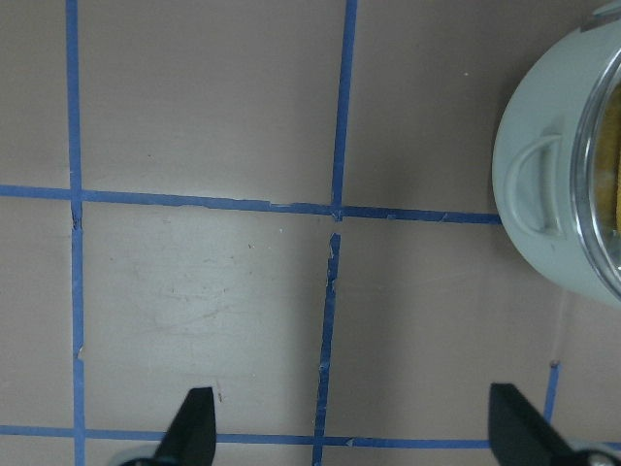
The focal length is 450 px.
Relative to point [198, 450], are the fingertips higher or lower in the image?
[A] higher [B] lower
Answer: A
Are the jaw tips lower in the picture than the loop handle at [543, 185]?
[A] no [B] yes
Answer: B
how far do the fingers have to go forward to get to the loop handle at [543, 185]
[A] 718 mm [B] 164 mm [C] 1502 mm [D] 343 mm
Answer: B
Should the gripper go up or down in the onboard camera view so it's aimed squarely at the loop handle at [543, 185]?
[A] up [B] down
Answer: A
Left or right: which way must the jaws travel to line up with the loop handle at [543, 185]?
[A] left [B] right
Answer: B
